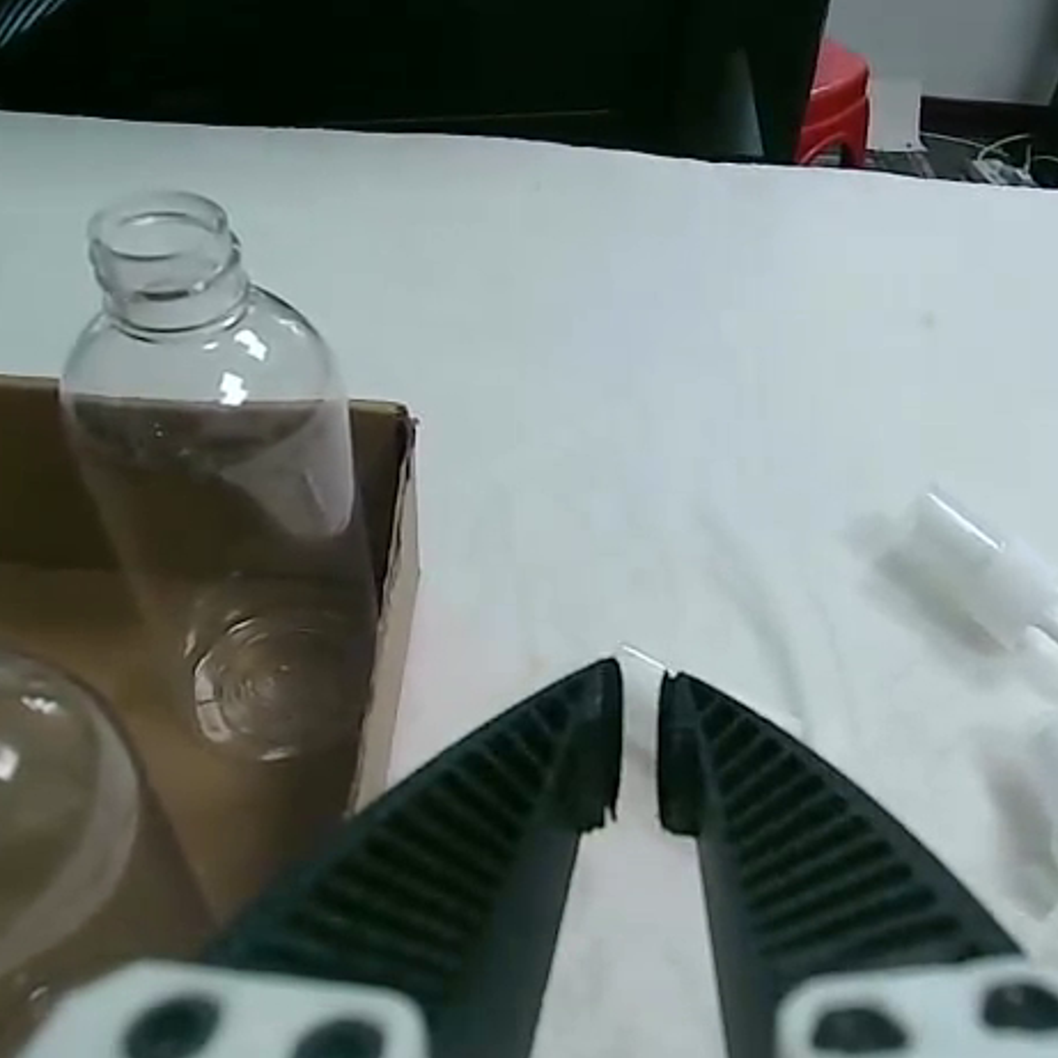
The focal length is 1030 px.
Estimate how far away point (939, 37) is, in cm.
184.3
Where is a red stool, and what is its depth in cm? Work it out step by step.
Pixel: (834, 122)
Opposite edges: (832, 148), (848, 48)
Size in the image = sqrt((848 - 832)^2 + (148 - 48)^2) = 101 px
True size ≈ 12.8 cm
Distance from the camera = focal length * true size / size in the image = 1030 * 12.8 / 101 = 130.5 cm
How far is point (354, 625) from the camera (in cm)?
20.2
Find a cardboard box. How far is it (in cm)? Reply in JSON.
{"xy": [24, 565], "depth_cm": 23.1}
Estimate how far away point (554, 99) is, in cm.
56.4
